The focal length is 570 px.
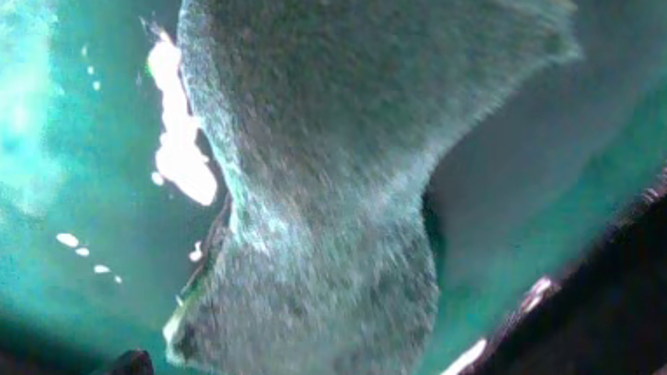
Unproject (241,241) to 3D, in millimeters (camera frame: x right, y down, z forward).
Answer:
(-20, 12, 128)

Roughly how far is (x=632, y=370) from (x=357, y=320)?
69 mm

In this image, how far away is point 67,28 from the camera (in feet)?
0.413

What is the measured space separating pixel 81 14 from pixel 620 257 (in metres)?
0.147

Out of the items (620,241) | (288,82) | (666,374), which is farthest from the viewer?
(620,241)

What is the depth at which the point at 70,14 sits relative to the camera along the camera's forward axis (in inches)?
4.90

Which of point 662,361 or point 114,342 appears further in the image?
point 114,342

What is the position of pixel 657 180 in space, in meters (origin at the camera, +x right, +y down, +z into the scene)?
(0.085, -0.002, 0.144)

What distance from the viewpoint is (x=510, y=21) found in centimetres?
9.6

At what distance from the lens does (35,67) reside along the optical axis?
0.430ft

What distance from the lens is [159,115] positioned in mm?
138

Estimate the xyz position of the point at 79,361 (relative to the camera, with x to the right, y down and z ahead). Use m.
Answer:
(-0.081, 0.056, 0.185)

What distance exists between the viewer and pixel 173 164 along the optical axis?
145mm

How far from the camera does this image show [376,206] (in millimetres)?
116

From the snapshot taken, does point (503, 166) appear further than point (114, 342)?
No

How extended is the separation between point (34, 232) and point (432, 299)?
10.8cm

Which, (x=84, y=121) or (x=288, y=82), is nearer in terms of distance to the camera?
(x=288, y=82)

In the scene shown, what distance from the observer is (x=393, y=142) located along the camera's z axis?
0.108 metres

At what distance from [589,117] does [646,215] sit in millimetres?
35

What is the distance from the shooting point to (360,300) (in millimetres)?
129

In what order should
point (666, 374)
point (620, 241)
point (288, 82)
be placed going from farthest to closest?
point (620, 241) > point (666, 374) > point (288, 82)

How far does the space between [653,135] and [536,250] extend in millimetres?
43
